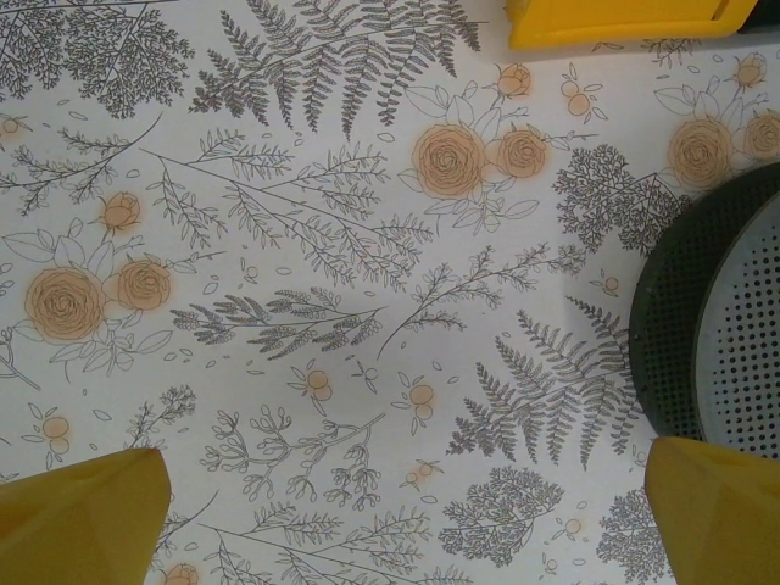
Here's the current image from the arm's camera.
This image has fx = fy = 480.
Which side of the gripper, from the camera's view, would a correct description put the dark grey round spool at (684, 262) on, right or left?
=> Right.
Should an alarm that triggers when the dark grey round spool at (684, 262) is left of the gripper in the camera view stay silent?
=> Yes.
